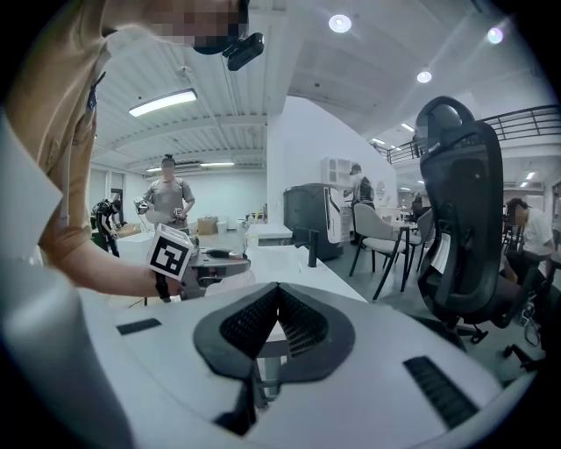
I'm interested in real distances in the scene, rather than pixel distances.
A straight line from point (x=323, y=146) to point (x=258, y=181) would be 277.0 cm long.
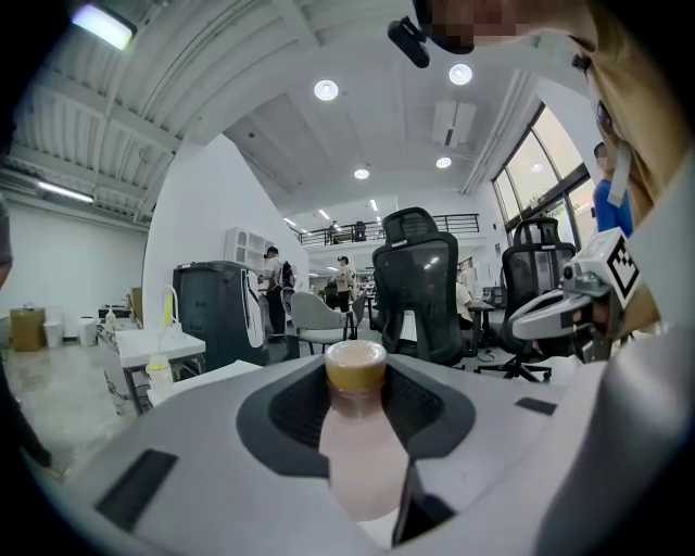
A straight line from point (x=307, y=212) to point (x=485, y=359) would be 714.3 cm long.
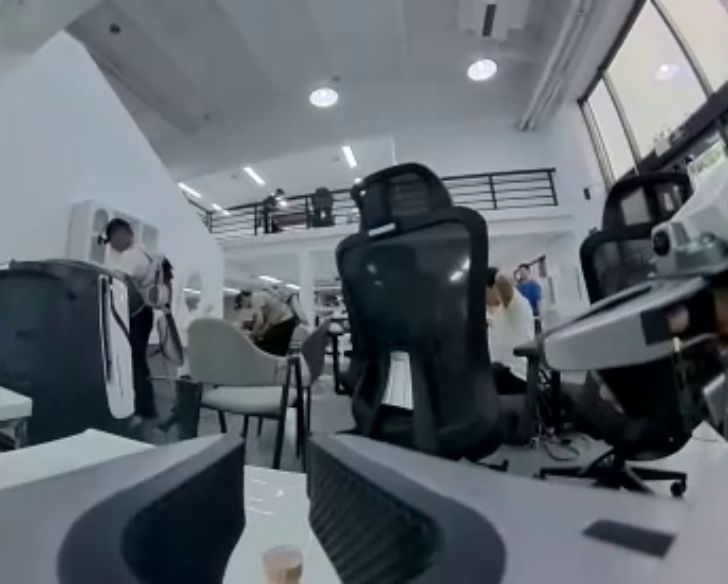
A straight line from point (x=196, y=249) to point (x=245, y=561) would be 428.2 cm long.
